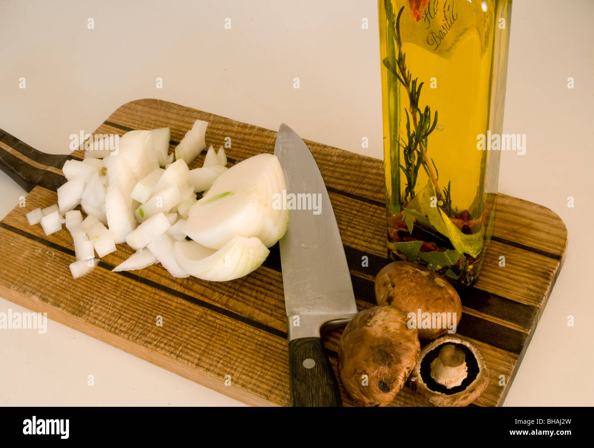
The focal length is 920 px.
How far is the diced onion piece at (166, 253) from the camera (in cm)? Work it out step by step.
Opposite edges: (155, 238), (187, 277)
Real size ≈ 3.4 cm
Size in pixels = √((187 - 155)² + (277 - 238)²) = 50 px
Distance = focal length × real size / size in pixels = 920 × 3.4 / 50 = 62.6 cm
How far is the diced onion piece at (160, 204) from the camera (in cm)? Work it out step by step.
Opposite edges: (135, 217), (181, 193)
Real size ≈ 3.5 cm
Size in pixels = √((181 - 135)² + (217 - 193)²) = 52 px
Distance = focal length × real size / size in pixels = 920 × 3.5 / 52 = 61.9 cm
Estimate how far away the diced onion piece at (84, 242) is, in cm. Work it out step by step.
Opposite edges: (79, 227), (85, 260)
Real size ≈ 2.3 cm
Size in pixels = √((85 - 79)² + (260 - 227)²) = 34 px
Distance = focal length × real size / size in pixels = 920 × 2.3 / 34 = 62.2 cm
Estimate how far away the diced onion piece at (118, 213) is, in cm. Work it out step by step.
Opposite edges: (115, 183), (124, 242)
Real size ≈ 4.1 cm
Size in pixels = √((124 - 115)² + (242 - 183)²) = 60 px
Distance = focal length × real size / size in pixels = 920 × 4.1 / 60 = 62.9 cm
